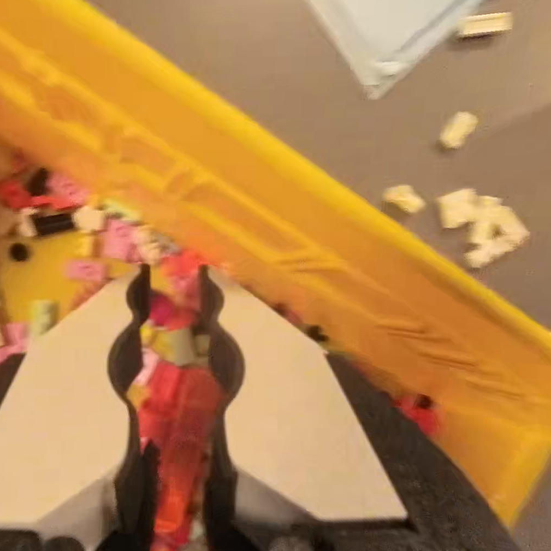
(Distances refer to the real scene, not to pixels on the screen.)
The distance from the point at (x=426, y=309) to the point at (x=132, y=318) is 3.5 in.
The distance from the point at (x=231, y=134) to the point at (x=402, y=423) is 2.7 in.
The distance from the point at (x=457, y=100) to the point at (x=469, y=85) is 0.4 in.
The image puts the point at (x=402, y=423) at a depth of 3.3 in.
